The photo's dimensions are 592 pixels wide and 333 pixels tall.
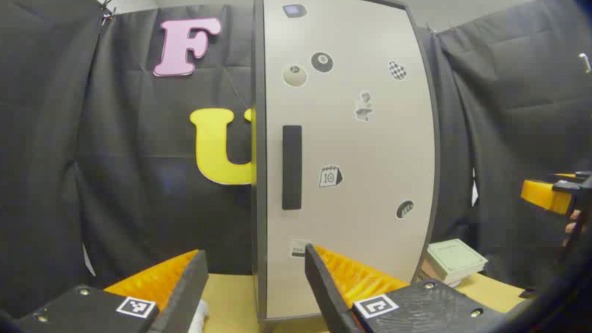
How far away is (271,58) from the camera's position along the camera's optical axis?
1.309ft

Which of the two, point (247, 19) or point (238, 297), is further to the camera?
point (247, 19)

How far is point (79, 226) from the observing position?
0.65 meters

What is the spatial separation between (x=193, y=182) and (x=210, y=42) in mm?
714

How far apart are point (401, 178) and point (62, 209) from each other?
1127 millimetres

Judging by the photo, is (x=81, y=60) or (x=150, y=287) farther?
(x=81, y=60)

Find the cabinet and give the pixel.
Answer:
(346, 158)

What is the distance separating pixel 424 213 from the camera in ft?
1.66

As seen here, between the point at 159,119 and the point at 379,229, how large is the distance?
0.88m

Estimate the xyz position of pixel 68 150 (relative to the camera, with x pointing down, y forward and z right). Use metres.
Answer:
(-0.026, 0.620, -0.896)

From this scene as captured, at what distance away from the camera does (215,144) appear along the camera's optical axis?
2.829ft

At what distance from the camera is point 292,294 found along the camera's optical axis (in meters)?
0.46

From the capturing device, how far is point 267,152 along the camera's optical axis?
416 mm

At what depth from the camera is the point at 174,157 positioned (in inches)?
32.61

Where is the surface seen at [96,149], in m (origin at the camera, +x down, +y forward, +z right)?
(-0.045, 0.713, -0.802)

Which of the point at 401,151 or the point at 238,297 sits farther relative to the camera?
the point at 238,297

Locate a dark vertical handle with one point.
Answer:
(292, 167)

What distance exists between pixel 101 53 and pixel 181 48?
41.0 cm

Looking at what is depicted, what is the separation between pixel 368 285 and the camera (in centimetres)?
11.1
